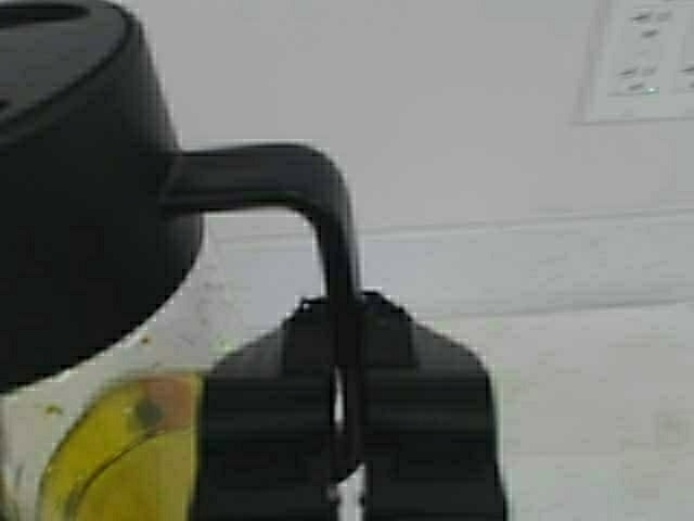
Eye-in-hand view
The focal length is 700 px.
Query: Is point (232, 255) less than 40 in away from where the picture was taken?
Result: Yes.
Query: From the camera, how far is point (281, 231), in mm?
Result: 506 mm.
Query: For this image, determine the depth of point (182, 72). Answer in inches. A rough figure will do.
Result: About 17 in from the camera.
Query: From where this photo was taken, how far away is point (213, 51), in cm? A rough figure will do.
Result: Approximately 41 cm.
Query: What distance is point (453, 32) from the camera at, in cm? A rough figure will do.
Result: Maybe 43 cm.
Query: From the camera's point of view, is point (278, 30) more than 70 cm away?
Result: No.
